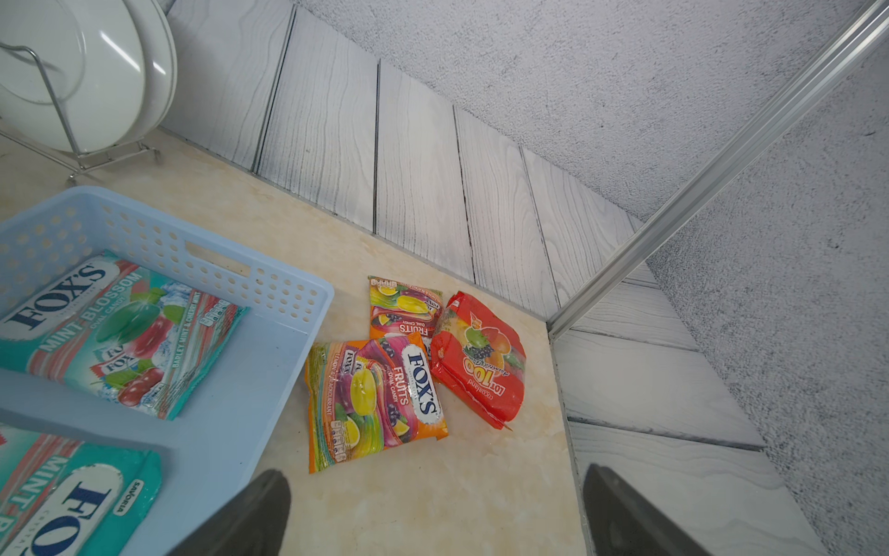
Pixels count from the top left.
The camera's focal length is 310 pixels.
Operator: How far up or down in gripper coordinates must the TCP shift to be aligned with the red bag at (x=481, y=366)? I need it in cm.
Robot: 17.7 down
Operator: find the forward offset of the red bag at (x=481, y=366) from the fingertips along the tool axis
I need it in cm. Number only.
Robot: 27.2
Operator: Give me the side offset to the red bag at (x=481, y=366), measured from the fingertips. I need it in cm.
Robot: 5.4 right
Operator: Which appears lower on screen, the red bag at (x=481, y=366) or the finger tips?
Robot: the finger tips
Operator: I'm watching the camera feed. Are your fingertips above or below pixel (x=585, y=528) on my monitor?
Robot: above
